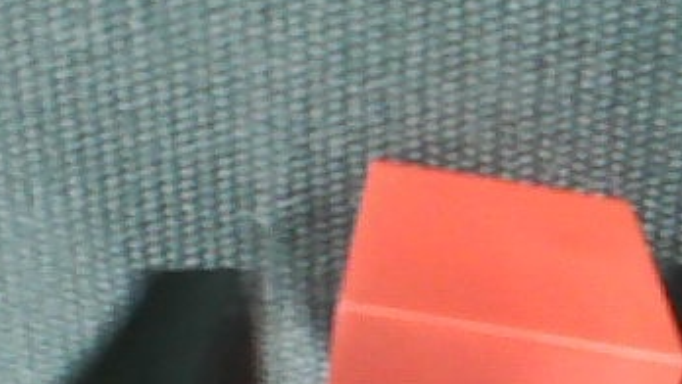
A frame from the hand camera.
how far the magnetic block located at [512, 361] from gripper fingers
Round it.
That's about 0.03 m.
